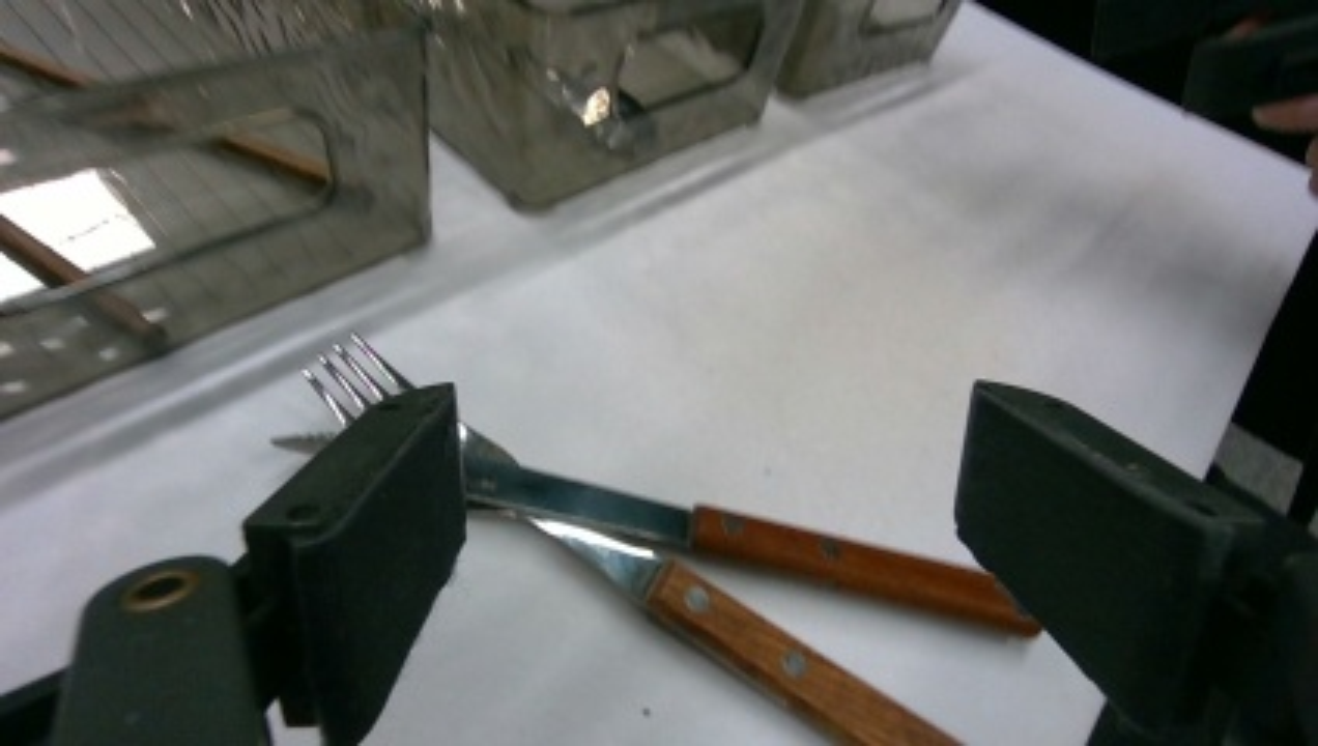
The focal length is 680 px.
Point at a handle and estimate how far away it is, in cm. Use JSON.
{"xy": [822, 691], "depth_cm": 15.6}
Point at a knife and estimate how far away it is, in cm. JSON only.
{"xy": [937, 585], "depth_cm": 18.0}
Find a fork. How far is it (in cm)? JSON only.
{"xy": [694, 610], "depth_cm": 16.0}
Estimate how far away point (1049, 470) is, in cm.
8.1
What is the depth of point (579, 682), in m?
0.157
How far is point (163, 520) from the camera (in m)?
0.159
